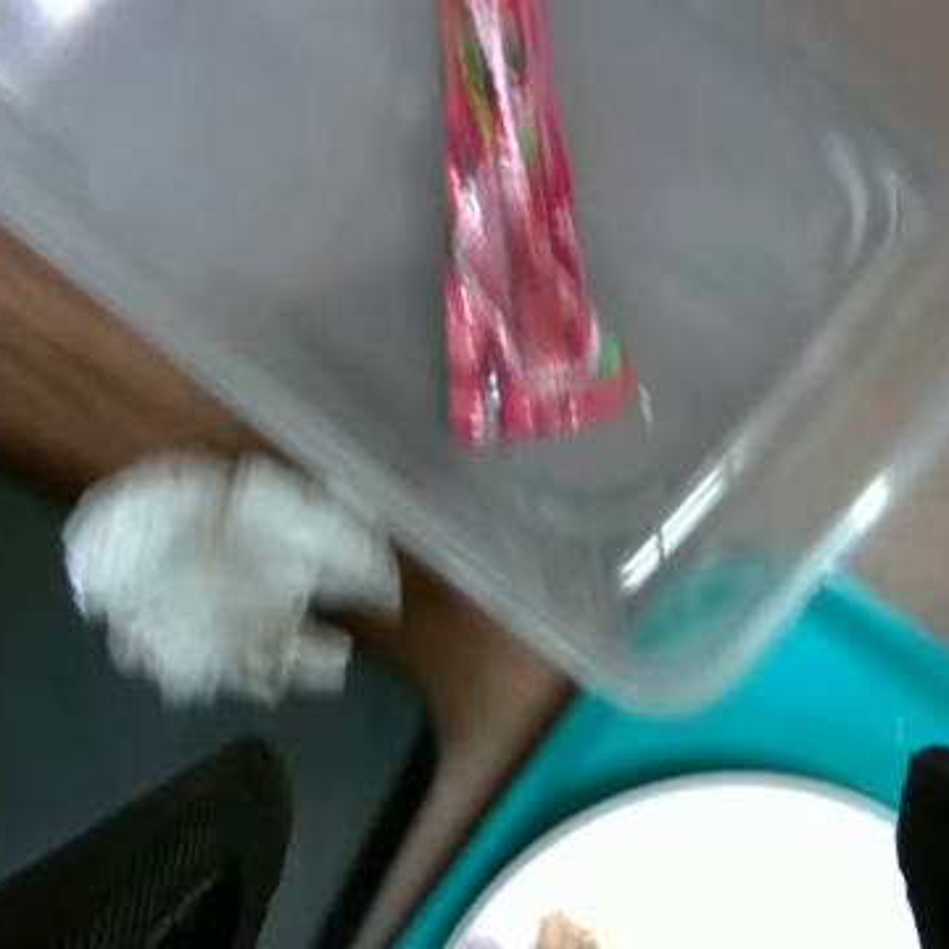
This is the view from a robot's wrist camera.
Query: How far do the fingertips need to slide left or right to match up with the crinkly red sauce packet at (539,367)?
Result: Something like 16 mm left.
Query: How far do the fingertips need to slide left or right to match up with the white plate at (720,860)?
Result: Something like 37 mm right.
Query: How far is the crinkly red sauce packet at (539,367) beyond where the jaws currently end, along the gripper axis?
Result: Around 155 mm forward.
Query: How far should the end effector advance along its axis to be level with the white plate at (720,860)?
Result: 108 mm in the pointing direction.
